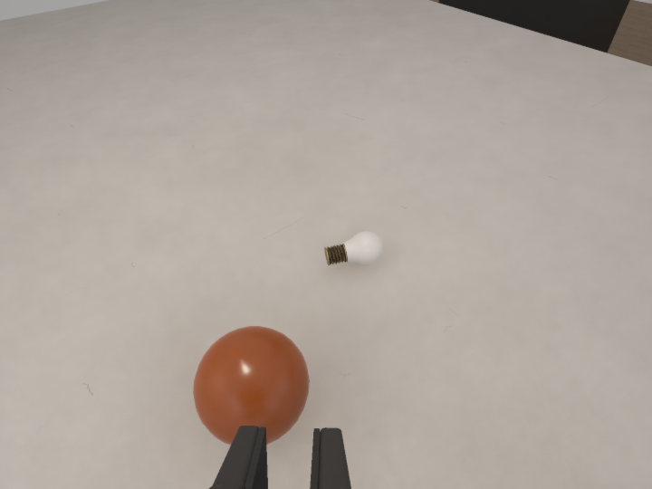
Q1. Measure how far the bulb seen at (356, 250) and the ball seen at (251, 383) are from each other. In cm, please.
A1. Approximately 12.5 cm

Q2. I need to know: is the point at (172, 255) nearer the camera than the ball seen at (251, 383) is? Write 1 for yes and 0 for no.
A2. 0

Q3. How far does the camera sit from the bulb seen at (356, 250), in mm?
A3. Approximately 260 mm

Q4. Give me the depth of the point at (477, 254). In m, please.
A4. Approximately 0.275 m

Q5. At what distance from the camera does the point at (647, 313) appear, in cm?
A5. Approximately 23.1 cm

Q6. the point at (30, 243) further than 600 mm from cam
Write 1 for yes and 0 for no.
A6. 0

